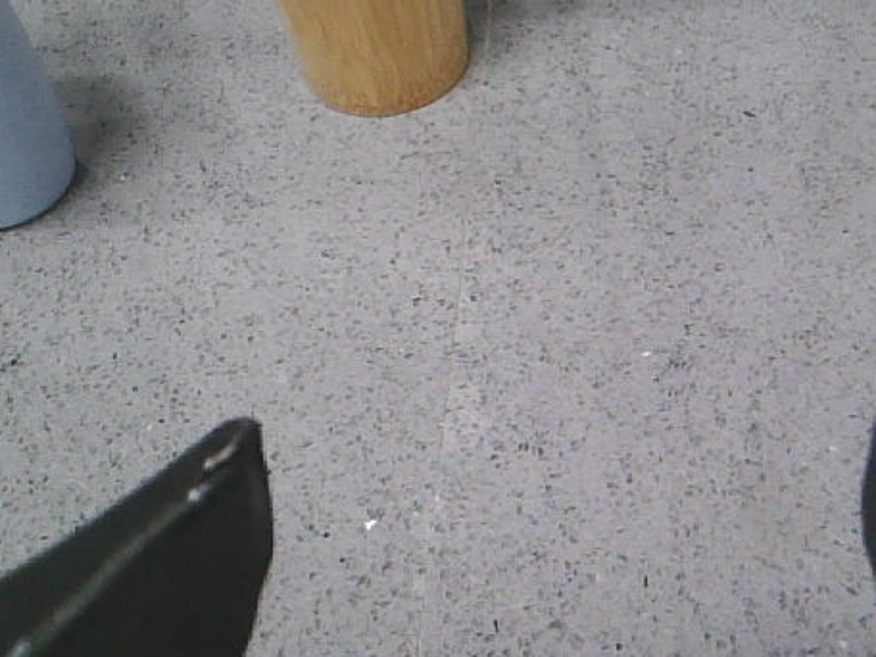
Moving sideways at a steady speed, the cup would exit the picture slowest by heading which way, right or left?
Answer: right
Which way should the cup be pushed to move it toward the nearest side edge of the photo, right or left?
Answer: left
